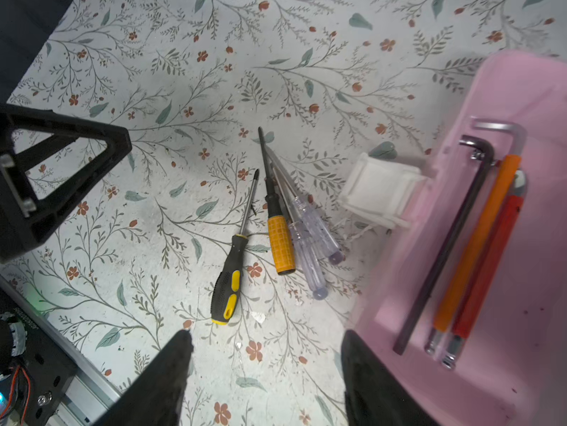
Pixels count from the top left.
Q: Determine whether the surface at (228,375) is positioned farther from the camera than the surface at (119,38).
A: no
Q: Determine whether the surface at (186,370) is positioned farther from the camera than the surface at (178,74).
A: no
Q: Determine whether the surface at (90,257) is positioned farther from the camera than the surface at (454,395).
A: yes
